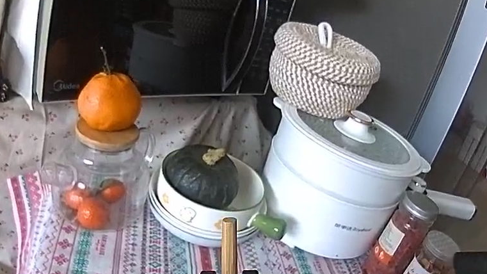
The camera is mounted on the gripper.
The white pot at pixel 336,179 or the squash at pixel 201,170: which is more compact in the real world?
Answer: The squash
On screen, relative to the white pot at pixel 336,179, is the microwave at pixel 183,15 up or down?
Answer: Up
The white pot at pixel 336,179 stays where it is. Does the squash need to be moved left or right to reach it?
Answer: Right
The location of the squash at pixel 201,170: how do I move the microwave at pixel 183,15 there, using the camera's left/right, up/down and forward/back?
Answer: Right by 0.036 metres; down by 0.251 metres; back by 0.066 metres
